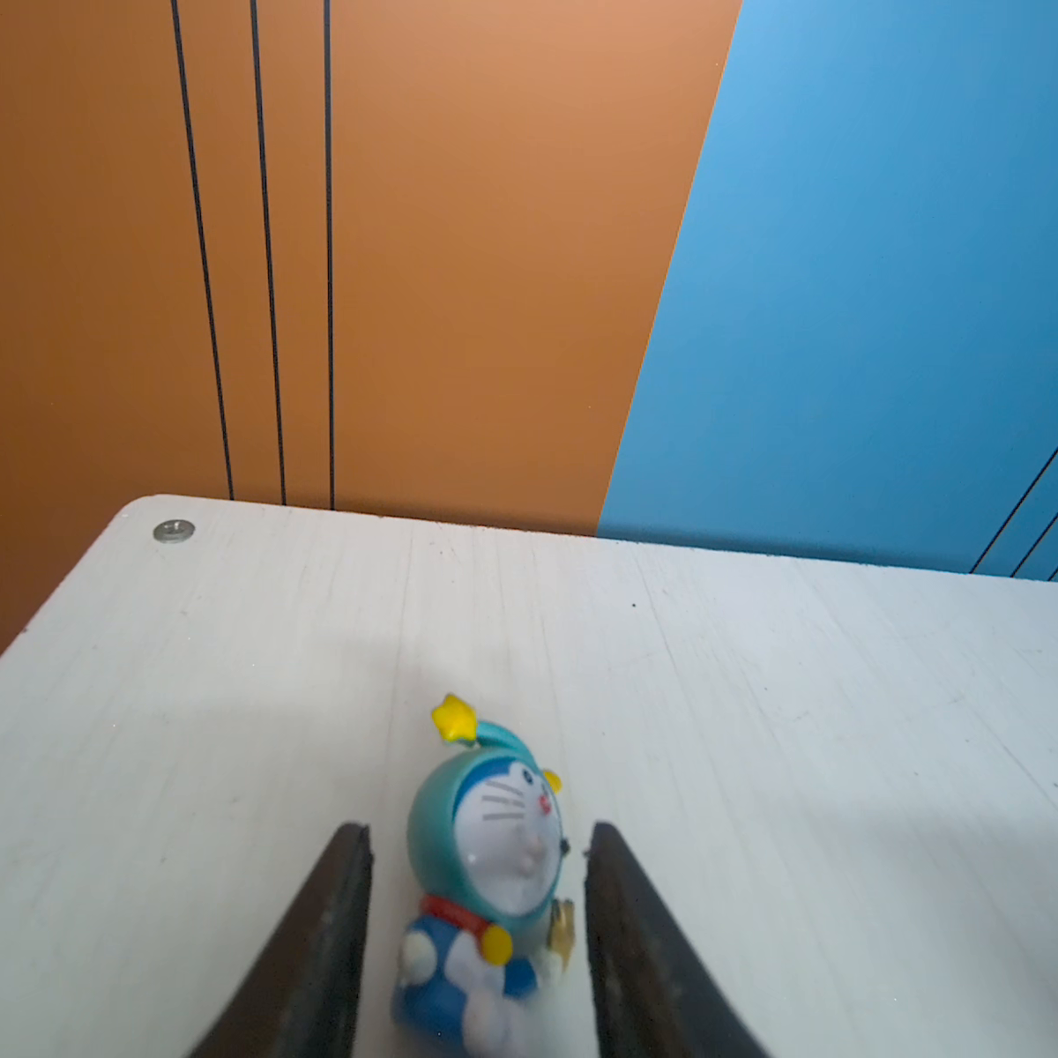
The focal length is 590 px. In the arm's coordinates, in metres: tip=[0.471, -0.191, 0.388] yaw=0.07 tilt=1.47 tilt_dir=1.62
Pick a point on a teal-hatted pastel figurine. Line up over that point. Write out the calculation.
Teal-hatted pastel figurine: at (490, 938)
Where the gripper would land: (480, 854)
Gap right in the image ≈ 0.002 m
Gap up in the image ≈ -0.009 m
Image right, in the arm's axes = (cos(yaw), sin(yaw)) = (cos(0.07), sin(0.07)) = (0.998, 0.070)
Image up, in the arm's axes = (-sin(yaw), cos(yaw)) = (-0.070, 0.998)
Move = gap right * image right + gap up * image up = 0.002 * (0.998, 0.070) + (-0.009) * (-0.070, 0.998) = (0.003, -0.009) m
New position = tip + move = (0.471, -0.191) + (0.003, -0.009) = (0.474, -0.200) m
Length of the move = sqrt(0.003^2 + (-0.009)^2) = 0.009 m
Lined up before the move (within 0.02 m)? 0.009 < 0.02, so yes
